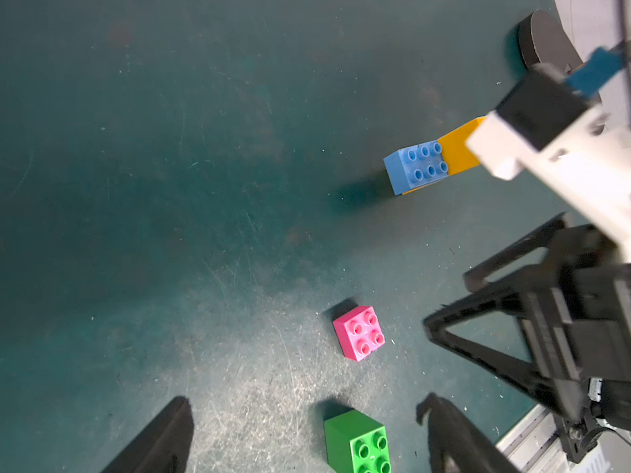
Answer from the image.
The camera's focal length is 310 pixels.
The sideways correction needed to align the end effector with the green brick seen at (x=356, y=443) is 33 millimeters to the right.
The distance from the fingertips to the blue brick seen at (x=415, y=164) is 209 millimeters.
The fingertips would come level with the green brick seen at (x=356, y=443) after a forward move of 70 millimeters.
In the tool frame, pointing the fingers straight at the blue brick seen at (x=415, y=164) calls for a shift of 86 millimeters to the right and 30 millimeters up.
